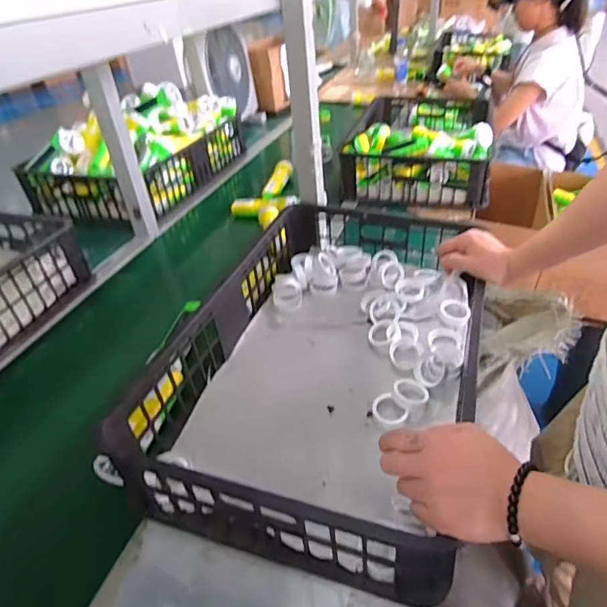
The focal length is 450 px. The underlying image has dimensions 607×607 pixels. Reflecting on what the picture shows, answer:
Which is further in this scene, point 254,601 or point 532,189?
point 532,189

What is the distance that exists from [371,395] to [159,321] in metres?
0.67

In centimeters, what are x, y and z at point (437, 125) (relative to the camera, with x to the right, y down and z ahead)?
(47.1, -62.5, 151.4)

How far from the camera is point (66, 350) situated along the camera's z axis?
3.114ft

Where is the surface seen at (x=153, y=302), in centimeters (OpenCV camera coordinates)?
(-36.0, -0.4, 113.6)

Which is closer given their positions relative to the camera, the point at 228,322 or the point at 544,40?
the point at 228,322

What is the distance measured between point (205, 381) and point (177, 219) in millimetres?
684

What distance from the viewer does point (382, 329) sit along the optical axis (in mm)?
752

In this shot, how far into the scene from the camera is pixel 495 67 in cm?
201.5

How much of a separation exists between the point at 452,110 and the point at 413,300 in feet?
3.27

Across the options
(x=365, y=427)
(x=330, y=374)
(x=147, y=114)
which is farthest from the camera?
(x=147, y=114)

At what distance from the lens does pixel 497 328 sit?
1.01 m

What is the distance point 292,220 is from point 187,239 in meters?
0.52

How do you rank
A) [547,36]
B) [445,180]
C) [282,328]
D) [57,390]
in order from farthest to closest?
[547,36] > [445,180] > [57,390] > [282,328]

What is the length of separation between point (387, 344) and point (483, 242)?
22.3 cm

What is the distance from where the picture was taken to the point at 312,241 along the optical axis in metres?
0.93

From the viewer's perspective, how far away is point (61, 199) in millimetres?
1201

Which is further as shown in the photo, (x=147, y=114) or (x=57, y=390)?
(x=147, y=114)

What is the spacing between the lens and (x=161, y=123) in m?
1.23

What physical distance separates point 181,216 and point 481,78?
56.00 inches

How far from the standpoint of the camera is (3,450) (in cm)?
82.9

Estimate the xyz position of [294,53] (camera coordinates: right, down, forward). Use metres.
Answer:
(-0.015, -0.418, 0.733)

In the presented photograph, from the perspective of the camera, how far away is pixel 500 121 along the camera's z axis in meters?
1.69
